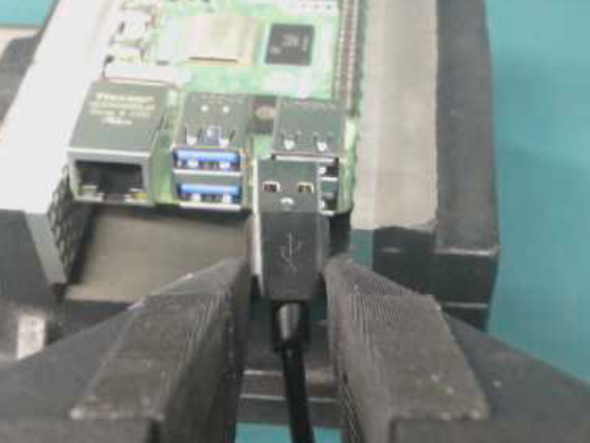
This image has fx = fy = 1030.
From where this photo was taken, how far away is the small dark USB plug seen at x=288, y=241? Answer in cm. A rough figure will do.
18 centimetres

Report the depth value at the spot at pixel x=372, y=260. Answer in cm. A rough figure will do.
21 centimetres

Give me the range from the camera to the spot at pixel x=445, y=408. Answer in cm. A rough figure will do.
9 centimetres

